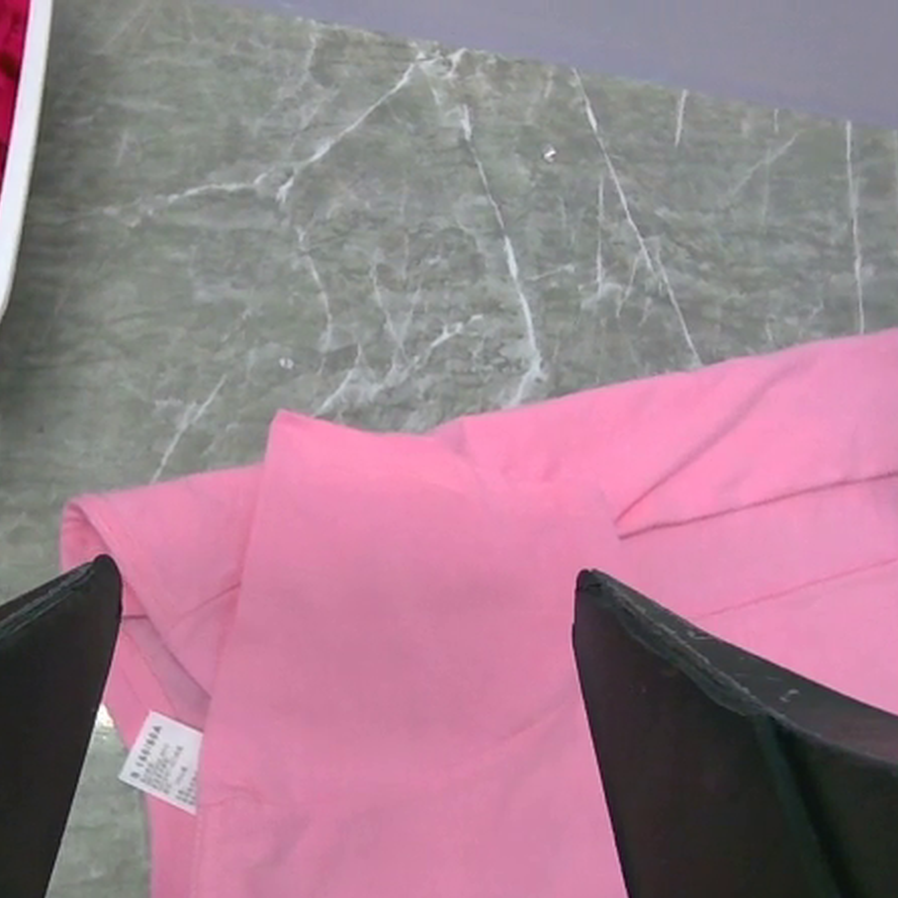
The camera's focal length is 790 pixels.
Input: camera to the white tag located at x=160, y=767 distance pls
(1) 15.1 centimeters (2) 32.9 centimeters
Output: 2
Input: Would moving the gripper 6 centimeters in its pointing direction leave it still before the pink cloth located at x=348, y=607?
(1) Yes (2) No
Output: 1
Input: State the lateral offset of the white tag located at x=160, y=767 with respect to the gripper tips.
(1) left: 8.4 centimeters (2) right: 8.4 centimeters
Output: 1
